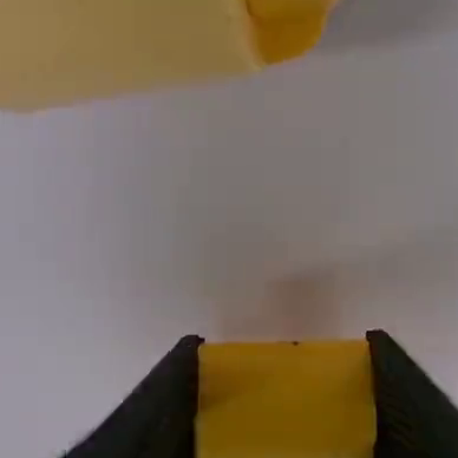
> Distance from the end of the fingers to the yellow block at x=286, y=421, please. Tell me briefly.
0.7 inches in a straight line.
